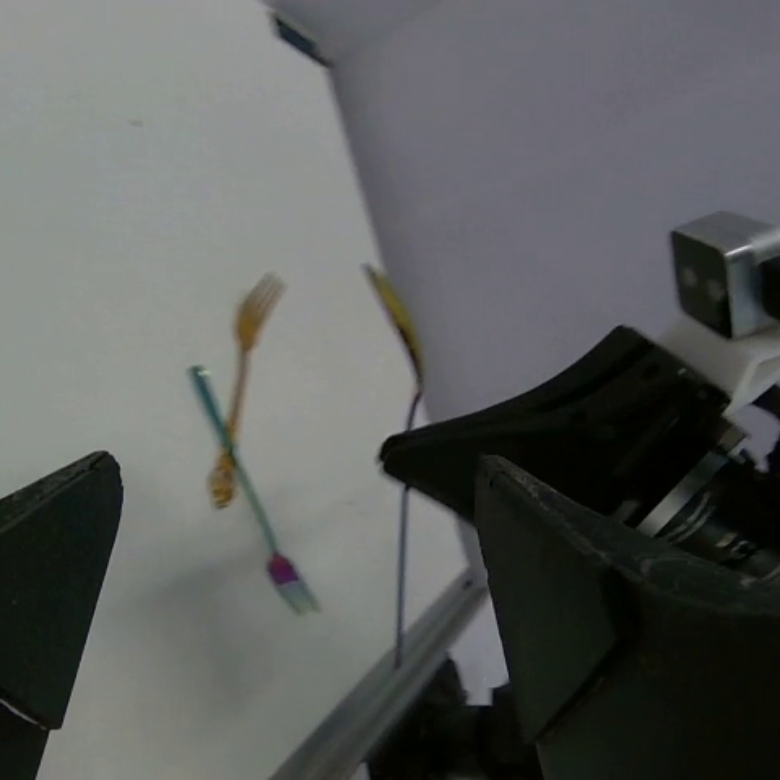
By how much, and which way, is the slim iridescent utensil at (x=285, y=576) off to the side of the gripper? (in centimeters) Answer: left 2.1 centimeters
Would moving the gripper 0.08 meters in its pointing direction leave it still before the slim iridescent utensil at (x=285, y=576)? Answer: yes
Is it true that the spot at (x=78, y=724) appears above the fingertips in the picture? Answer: no
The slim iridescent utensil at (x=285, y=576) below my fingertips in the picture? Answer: yes
